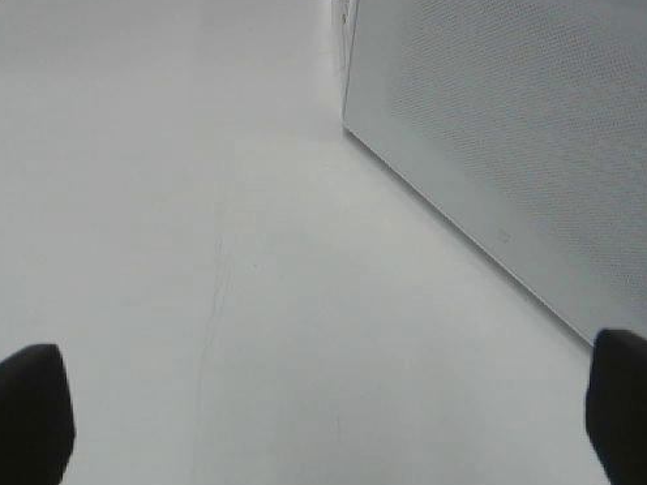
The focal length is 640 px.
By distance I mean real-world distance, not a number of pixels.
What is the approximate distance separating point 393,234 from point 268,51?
0.25m

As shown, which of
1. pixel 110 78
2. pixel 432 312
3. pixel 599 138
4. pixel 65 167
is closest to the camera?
pixel 599 138

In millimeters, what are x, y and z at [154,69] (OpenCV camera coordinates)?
(-152, -156, 583)

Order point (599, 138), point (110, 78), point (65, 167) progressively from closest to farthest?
point (599, 138)
point (65, 167)
point (110, 78)

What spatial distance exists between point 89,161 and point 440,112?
0.27m

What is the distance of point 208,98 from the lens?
0.56 meters

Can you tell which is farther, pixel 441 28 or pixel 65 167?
pixel 65 167

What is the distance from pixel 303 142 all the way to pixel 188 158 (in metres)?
0.09

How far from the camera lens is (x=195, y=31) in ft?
2.06

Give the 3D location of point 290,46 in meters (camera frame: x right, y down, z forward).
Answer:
(-0.032, -0.191, 0.622)

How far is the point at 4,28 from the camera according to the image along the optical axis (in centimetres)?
61.1

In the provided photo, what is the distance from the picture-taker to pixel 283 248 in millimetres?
460

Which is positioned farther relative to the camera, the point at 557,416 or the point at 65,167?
the point at 65,167

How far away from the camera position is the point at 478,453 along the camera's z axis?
0.37m

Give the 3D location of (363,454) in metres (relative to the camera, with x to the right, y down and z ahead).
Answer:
(0.023, 0.119, 0.367)

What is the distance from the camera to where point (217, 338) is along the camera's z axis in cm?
41.0

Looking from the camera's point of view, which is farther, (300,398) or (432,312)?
(432,312)

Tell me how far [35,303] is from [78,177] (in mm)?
114

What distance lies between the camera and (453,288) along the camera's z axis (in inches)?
17.55

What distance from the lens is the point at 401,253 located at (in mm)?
464

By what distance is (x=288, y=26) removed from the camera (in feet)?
2.11

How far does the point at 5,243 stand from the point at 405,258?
27.6cm

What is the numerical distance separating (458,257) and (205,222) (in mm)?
186
